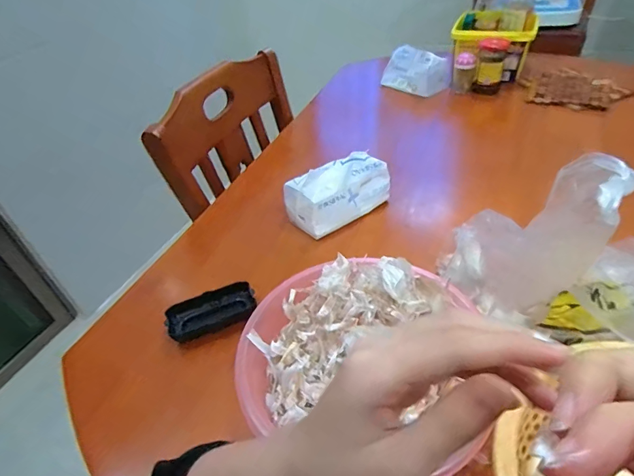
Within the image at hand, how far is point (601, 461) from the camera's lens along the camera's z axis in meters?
0.09

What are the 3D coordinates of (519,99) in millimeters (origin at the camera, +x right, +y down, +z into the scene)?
(481, -329, 941)

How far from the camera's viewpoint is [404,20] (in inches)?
75.91

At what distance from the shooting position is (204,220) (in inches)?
28.03

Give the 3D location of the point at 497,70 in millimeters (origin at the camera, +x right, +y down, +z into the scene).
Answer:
(440, -408, 964)

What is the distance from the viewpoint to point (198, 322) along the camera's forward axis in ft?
1.69

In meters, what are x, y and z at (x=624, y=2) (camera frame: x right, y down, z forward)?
(1.257, -0.960, 1.618)

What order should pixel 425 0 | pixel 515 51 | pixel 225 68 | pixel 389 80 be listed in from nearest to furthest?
pixel 225 68, pixel 515 51, pixel 389 80, pixel 425 0

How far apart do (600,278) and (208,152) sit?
2.239ft

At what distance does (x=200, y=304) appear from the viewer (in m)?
0.53

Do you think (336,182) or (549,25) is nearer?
(336,182)

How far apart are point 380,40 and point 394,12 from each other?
17.2 cm

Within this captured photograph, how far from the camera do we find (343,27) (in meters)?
2.08

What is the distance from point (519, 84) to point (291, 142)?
604 millimetres

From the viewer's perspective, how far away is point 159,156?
2.226 feet

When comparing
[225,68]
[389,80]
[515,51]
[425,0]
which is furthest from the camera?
[425,0]

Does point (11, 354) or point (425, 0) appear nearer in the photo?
point (11, 354)

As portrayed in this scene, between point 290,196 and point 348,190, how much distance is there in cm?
9.5

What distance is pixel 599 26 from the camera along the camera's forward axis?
171.9cm

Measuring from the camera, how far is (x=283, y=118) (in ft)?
3.27

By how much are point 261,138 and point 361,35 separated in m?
1.44

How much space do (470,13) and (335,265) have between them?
3.063ft
